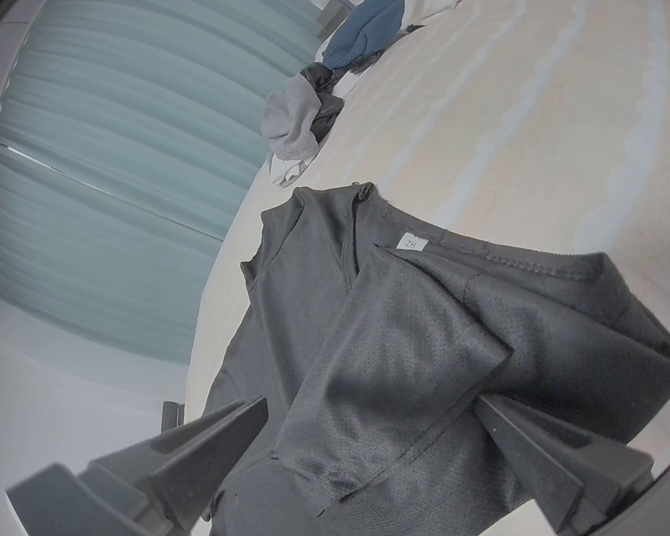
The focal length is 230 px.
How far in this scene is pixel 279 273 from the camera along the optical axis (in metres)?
0.283

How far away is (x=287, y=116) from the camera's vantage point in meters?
0.386

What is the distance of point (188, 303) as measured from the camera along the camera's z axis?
1855mm

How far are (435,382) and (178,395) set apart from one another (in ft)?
9.250

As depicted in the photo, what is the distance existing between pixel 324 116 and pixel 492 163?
0.365 m

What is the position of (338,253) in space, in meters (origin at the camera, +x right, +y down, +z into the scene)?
(0.003, -0.013, 0.192)

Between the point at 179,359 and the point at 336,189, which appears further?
the point at 179,359

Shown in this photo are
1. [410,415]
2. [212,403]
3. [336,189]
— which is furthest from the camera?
[212,403]

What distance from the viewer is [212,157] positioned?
4.398ft

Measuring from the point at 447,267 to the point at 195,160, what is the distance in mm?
1723

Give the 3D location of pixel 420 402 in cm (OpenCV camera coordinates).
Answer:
(3.4, 5.5, 7.8)

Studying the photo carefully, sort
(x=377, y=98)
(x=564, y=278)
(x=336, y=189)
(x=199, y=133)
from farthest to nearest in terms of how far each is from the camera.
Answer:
(x=199, y=133)
(x=377, y=98)
(x=336, y=189)
(x=564, y=278)

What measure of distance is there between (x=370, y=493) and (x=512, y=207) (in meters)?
0.157

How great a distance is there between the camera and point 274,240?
0.347m

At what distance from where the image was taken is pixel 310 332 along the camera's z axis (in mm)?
187

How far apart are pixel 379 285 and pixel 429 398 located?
6.6cm

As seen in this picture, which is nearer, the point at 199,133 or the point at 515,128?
the point at 515,128

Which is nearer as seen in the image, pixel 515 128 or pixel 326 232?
pixel 515 128

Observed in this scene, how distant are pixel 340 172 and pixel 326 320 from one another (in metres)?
0.180

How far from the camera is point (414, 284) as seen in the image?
101 mm

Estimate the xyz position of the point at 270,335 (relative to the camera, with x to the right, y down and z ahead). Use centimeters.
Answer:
(-6.8, 6.9, 22.7)

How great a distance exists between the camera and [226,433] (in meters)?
0.062

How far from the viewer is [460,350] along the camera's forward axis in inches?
2.87
